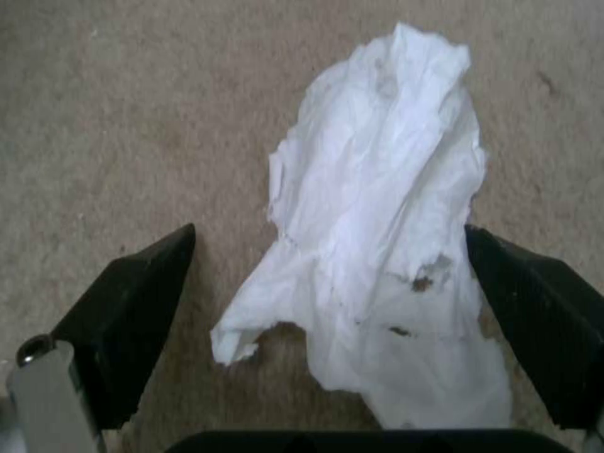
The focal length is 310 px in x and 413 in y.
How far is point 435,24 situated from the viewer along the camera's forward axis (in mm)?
153

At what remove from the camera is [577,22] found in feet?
0.514

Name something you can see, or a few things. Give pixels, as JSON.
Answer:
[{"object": "tissue", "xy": [378, 207]}]
